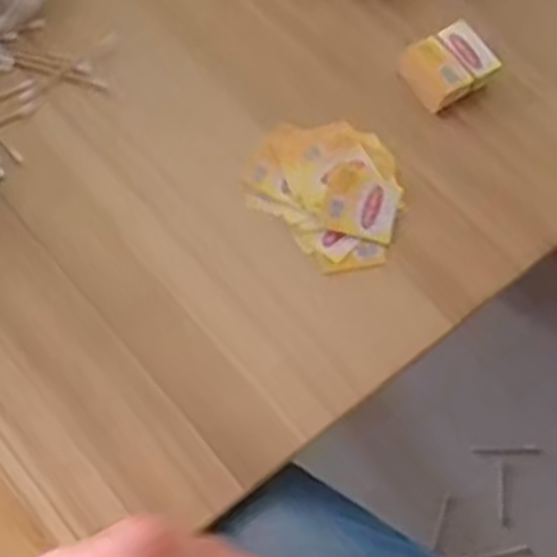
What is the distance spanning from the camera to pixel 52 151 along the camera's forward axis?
21.26 inches

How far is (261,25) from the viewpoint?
59.6cm

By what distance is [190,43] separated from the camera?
579mm

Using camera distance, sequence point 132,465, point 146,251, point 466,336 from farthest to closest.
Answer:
1. point 466,336
2. point 146,251
3. point 132,465

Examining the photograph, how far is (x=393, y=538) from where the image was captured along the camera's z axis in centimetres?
47.5

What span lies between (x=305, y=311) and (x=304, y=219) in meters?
0.058

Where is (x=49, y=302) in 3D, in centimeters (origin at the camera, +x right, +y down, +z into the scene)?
(-12.9, 1.4, 49.8)

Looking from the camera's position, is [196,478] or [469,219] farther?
[469,219]

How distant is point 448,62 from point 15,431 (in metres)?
0.338

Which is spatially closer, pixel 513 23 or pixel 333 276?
pixel 333 276

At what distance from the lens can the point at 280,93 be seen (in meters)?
0.577

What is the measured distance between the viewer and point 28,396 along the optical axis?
18.54 inches

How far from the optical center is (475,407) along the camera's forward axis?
1025 mm

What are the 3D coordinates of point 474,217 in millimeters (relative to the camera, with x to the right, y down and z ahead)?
(114, -34, 549)

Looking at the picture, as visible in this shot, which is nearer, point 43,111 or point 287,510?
point 287,510

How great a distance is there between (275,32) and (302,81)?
39mm

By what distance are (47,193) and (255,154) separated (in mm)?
126

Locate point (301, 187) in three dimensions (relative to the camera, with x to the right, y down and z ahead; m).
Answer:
(0.013, -0.052, 0.542)

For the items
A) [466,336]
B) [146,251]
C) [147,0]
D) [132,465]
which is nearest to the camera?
[132,465]

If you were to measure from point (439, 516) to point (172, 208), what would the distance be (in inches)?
23.94

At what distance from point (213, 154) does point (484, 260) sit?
0.171 meters

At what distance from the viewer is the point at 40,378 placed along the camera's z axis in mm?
477

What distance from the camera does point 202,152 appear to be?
21.66 inches
